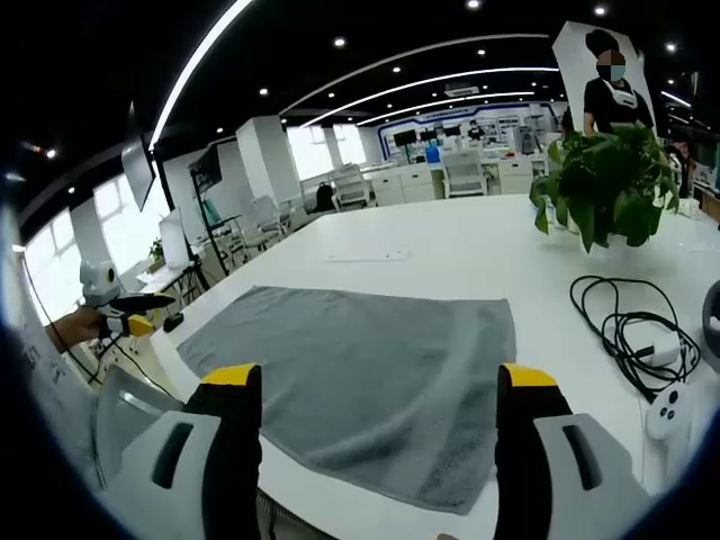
Question: I'd like to know which is nearer the camera: point (314, 293) or point (267, 273).
A) point (314, 293)
B) point (267, 273)
Answer: A)

Question: Distance between point (384, 354) and point (314, 293) please
A) 169 mm
B) 287 mm
C) 100 mm
Answer: B)

Question: How far is point (381, 425) from where the picture was taken?
A) 240 mm
B) 133 mm
Answer: A)

Question: Distance of point (419, 172) from the lens?
A) 2703 mm
B) 5450 mm
Answer: A)

Question: Compute the depth of point (558, 309) in camera coordinates.
A) 174 mm
B) 533 mm
C) 304 mm
Answer: C)

